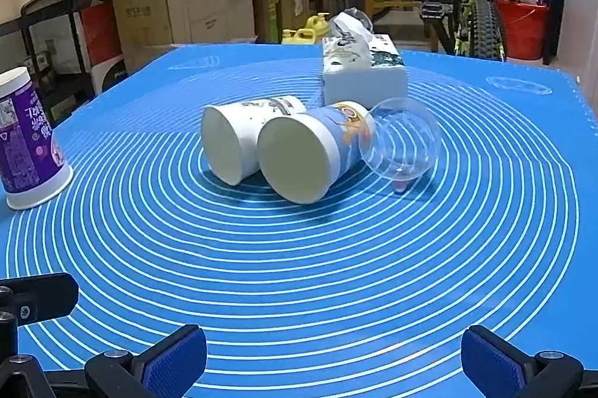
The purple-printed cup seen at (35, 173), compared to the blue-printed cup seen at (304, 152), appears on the left side in the image.
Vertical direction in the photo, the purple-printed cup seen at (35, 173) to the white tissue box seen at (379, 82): up.
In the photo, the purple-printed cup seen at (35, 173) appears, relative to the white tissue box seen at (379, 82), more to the left.
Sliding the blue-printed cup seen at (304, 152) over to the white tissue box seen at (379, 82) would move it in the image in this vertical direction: up.
